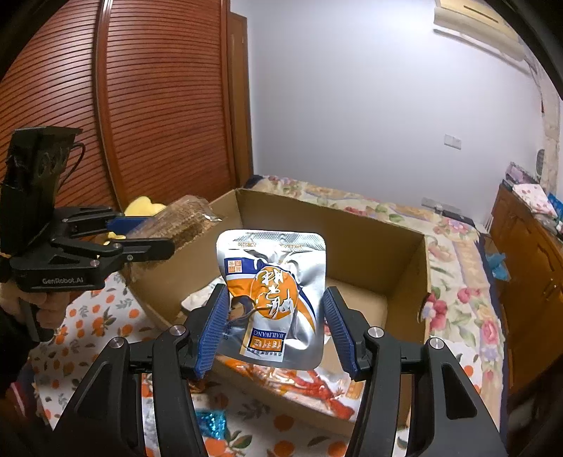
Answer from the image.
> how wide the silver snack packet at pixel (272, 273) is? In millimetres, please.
approximately 49 mm
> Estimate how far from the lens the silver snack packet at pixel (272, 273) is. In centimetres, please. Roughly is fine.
approximately 12 cm
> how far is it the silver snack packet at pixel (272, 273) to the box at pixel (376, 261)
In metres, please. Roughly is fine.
approximately 0.22 m
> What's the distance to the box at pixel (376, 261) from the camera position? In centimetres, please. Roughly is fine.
approximately 29 cm
